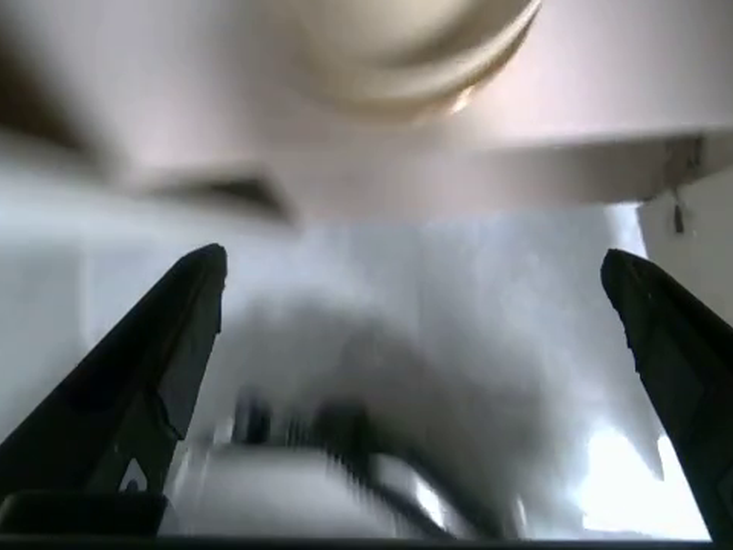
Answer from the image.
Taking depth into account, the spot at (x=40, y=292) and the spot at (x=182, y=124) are 57.3 centimetres apart.
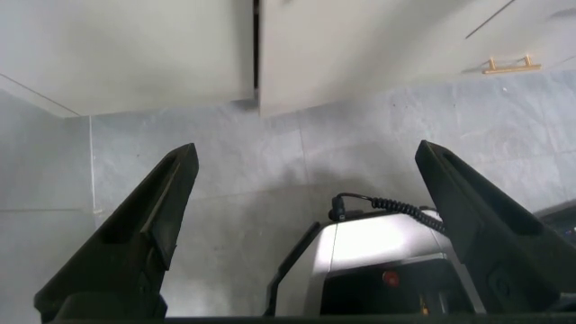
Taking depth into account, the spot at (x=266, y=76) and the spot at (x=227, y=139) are 25.7 centimetres apart.
